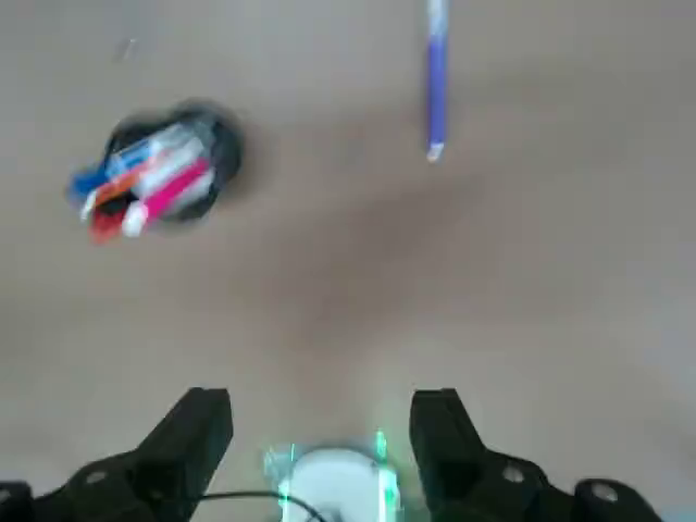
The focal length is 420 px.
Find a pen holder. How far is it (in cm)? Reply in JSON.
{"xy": [163, 174], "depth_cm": 34.1}
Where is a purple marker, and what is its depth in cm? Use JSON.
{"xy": [436, 76], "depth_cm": 37.9}
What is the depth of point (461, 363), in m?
0.548
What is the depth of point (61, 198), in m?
0.454
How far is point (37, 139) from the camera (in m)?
0.423
